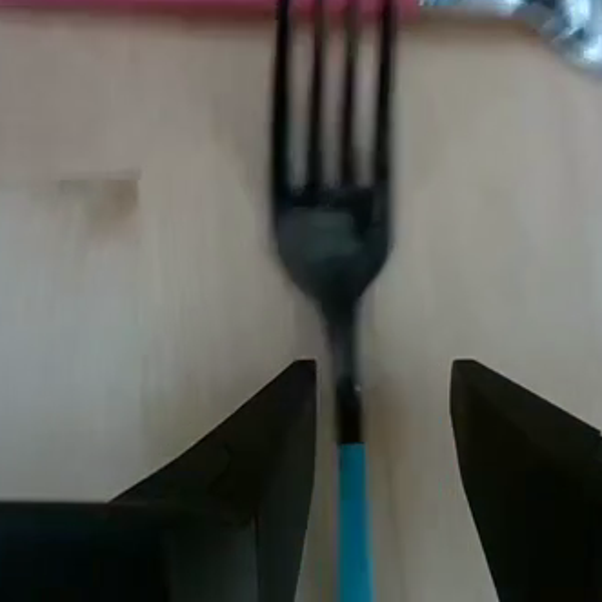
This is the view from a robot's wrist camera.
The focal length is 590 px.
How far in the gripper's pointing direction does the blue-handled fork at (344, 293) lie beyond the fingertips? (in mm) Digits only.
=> 14
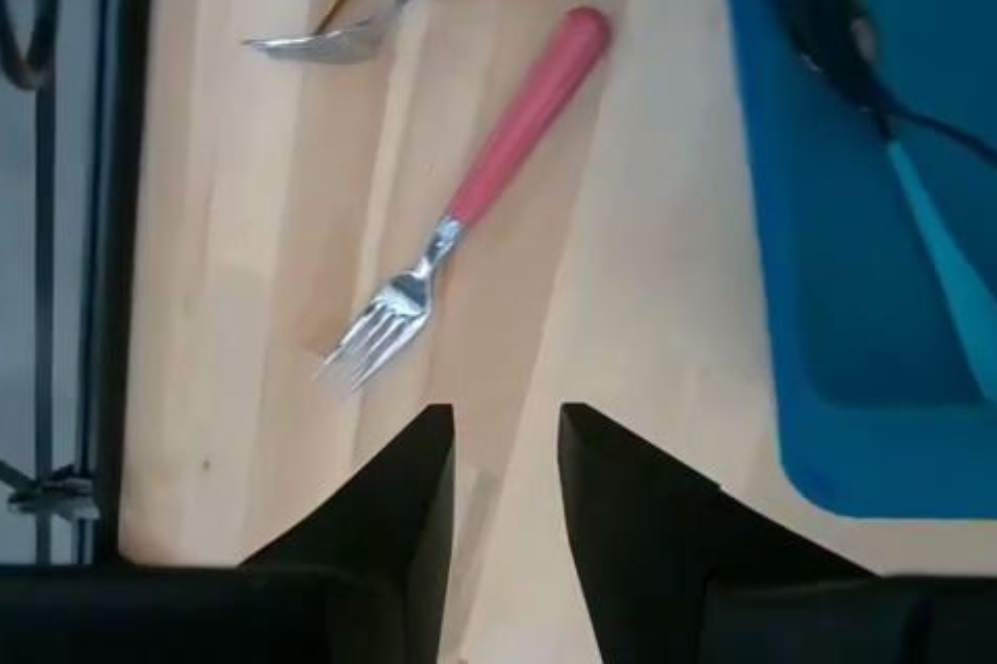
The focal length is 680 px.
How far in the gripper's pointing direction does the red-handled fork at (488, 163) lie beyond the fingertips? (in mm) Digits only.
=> 186
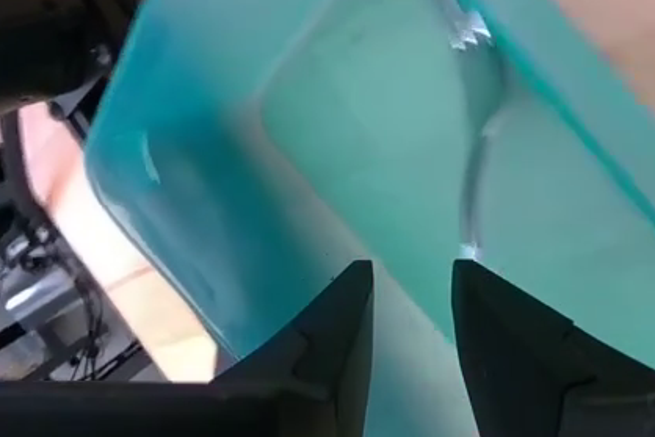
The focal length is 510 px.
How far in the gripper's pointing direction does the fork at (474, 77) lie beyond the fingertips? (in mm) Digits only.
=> 59
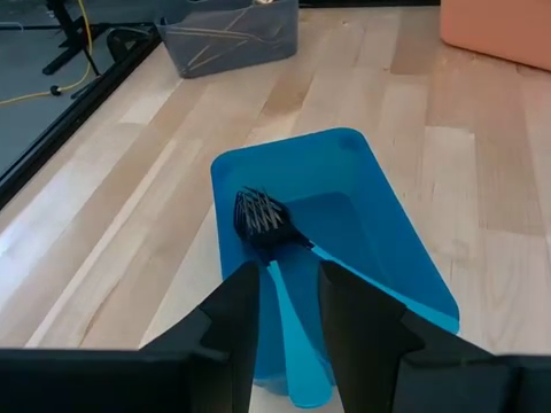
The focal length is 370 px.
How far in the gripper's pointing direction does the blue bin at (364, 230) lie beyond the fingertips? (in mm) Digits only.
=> 197
